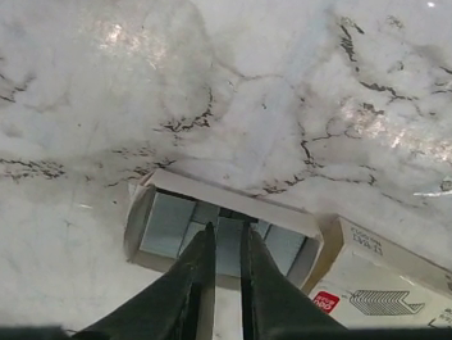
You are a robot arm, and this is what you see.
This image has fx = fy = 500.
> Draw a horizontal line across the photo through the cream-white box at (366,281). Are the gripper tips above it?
yes
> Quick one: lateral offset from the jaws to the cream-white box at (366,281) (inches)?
right: 1.7
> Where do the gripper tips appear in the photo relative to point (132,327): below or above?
above
